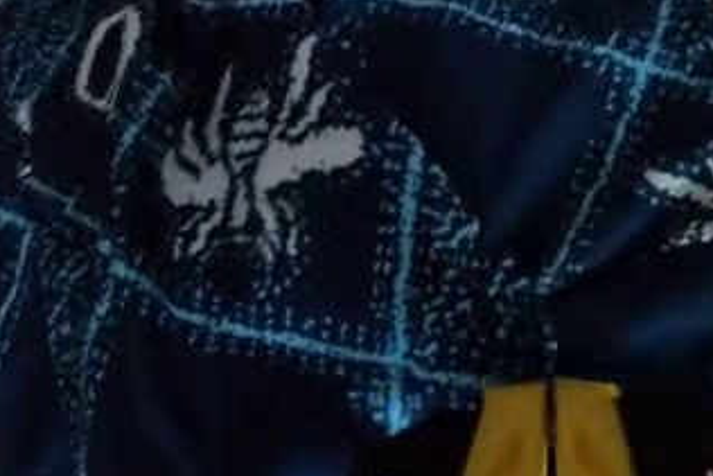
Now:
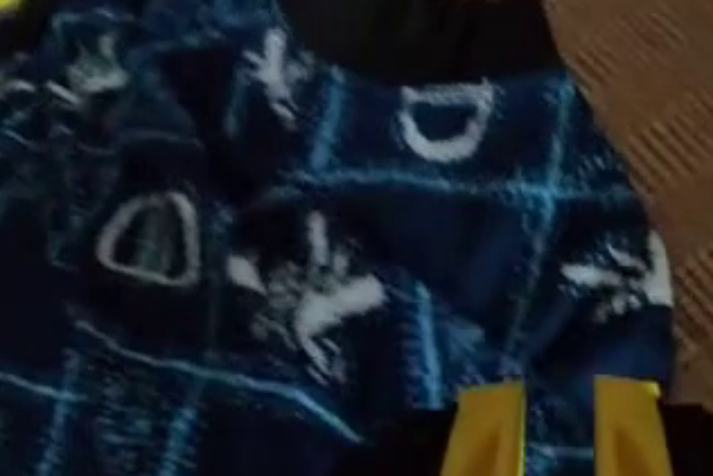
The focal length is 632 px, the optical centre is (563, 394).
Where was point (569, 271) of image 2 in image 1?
[652, 175]
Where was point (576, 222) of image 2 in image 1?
[671, 111]
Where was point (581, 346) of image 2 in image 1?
[652, 270]
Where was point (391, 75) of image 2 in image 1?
out of view
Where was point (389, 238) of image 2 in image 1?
[433, 83]
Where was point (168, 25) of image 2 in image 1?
out of view
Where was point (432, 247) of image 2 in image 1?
[487, 105]
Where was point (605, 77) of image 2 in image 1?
out of view
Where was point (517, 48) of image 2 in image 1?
out of view
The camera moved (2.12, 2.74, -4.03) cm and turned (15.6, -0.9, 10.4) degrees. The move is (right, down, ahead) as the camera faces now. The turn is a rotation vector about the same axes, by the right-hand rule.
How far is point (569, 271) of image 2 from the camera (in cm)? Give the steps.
In image 1: (652, 175)
Lens distortion: too large to triangulate
Depth ≈ 24.0 cm
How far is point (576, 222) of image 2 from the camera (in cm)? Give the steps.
In image 1: (671, 111)
Lens distortion: too large to triangulate
Depth ≈ 24.8 cm
